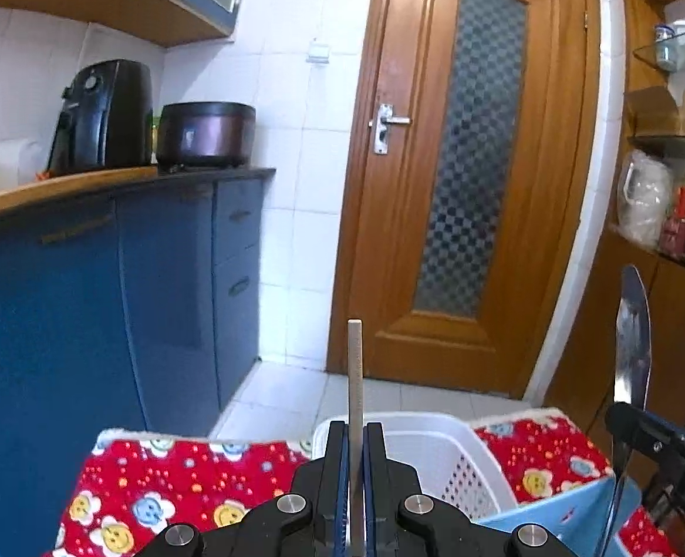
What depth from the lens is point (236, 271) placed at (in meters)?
1.143

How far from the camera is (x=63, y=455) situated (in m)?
0.401

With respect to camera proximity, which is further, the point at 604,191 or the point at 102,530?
the point at 604,191

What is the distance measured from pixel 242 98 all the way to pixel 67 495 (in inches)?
51.02

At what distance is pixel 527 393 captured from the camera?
4.505 ft

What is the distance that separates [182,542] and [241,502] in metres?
0.247

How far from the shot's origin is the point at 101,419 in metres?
0.515

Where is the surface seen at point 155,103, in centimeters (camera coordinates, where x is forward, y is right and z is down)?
(120.3, -74.2, -73.4)

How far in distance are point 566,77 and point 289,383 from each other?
5.253 ft

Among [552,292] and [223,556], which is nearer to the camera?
[223,556]

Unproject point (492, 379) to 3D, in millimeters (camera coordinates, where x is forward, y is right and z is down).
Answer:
(1375, 623, 407)

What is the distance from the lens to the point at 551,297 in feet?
4.084

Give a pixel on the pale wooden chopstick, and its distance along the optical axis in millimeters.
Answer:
(355, 435), 100 millimeters

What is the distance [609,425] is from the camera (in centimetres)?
14.2

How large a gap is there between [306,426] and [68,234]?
3.189 ft

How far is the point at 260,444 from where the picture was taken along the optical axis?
0.998ft

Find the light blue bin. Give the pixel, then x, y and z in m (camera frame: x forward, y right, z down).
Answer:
(554, 517), at (0.139, 0.115, 0.124)

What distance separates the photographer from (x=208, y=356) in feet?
3.265

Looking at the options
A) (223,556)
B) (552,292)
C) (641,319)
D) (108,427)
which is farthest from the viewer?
(552,292)
